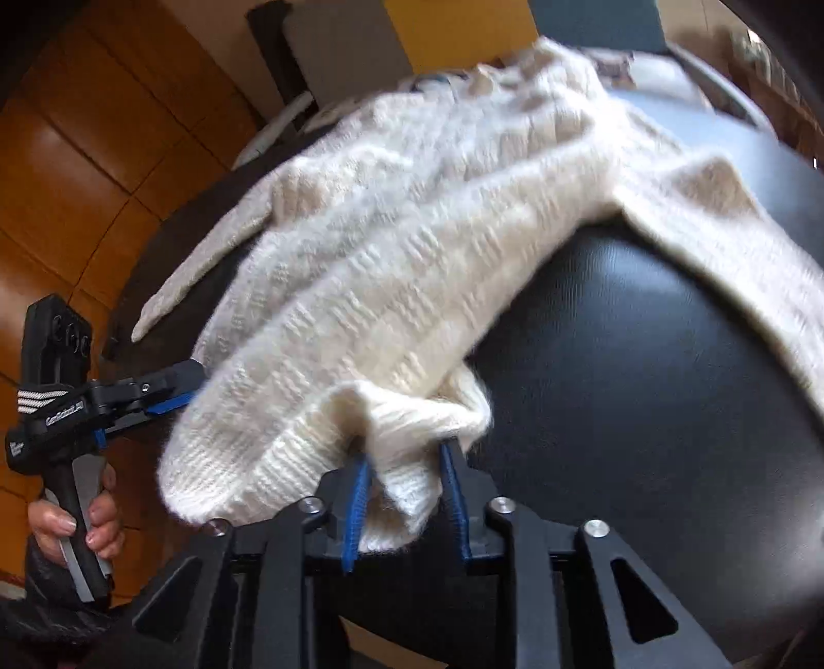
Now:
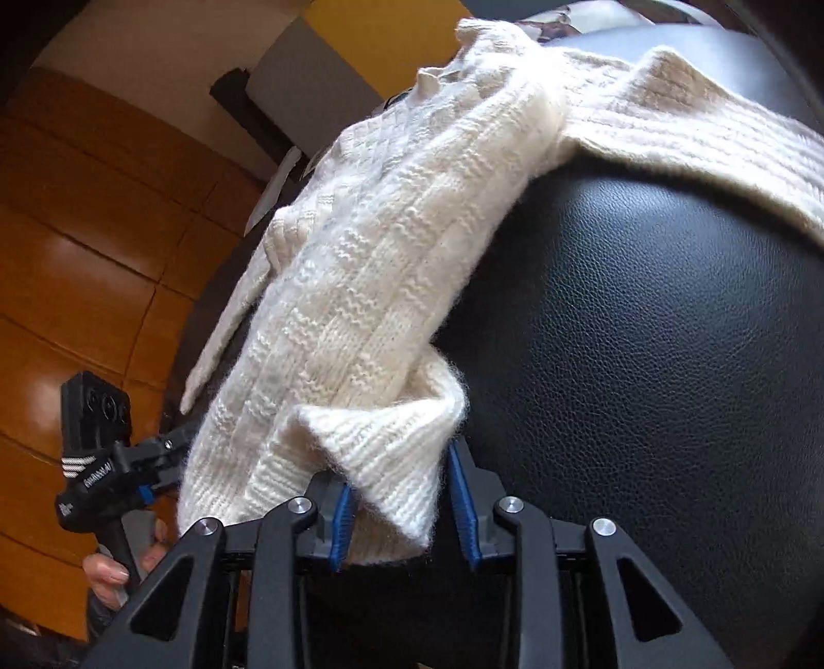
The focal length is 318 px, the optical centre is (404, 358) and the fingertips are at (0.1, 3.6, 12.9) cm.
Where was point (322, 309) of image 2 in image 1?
[381, 301]
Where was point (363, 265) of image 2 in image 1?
[431, 268]
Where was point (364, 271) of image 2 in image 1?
[432, 275]
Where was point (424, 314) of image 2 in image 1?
[472, 329]
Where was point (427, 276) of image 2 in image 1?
[484, 295]
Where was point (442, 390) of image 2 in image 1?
[472, 404]
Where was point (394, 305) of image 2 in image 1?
[450, 314]
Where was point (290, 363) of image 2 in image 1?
[335, 346]
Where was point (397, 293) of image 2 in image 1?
[456, 303]
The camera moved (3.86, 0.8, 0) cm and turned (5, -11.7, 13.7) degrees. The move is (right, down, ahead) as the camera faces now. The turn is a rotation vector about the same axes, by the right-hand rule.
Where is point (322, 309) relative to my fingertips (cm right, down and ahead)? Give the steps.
Match in image 1: (381, 301)
Lens distortion: small
With the camera's turn undone = (381, 301) rotated by (-5, 11.7, -13.7) degrees = (436, 328)
Disparity in x = 436 − 322 = 114 px
Pixels from centre = 436 − 404 = 32 px
Depth = (focal length × move right − pixels from centre × move ahead) / disparity = (318 × 3.86 − 32 × 0) / 114 = (1227.48 − 0) / 114 = 1227.48 / 114 = 10.8 cm
Right of the camera = (x − centre x) × depth / focal length = (322 − 404) × 10.8 / 318 = -2.8 cm
Down from the camera = (y − centre y) × depth / focal length = (309 − 358) × 10.8 / 318 = -1.7 cm
Offset = (right, down, depth) − fingertips = (-2.8, -1.7, 10.8) − (0.1, 3.6, 12.9) = (-2.9, -5.3, -2.1) cm
Between the fingers? no
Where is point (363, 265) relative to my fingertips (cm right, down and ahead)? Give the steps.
Match in image 1: (431, 268)
Lens distortion: small
With the camera's turn undone = (431, 268) rotated by (-5, 11.7, -13.7) degrees = (477, 283)
Disparity in x = 477 − 363 = 114 px
Pixels from centre = 477 − 404 = 73 px
Depth = (focal length × move right − pixels from centre × move ahead) / disparity = (318 × 3.86 − 73 × 0) / 114 = (1227.48 − 0) / 114 = 1227.48 / 114 = 10.8 cm
Right of the camera ≈ -1.5 cm
Down from the camera ≈ -3.3 cm
Offset = (right, down, depth) − fingertips = (-1.5, -3.3, 10.8) − (0.1, 3.6, 12.9) = (-1.6, -6.9, -2.1) cm
Between the fingers? no
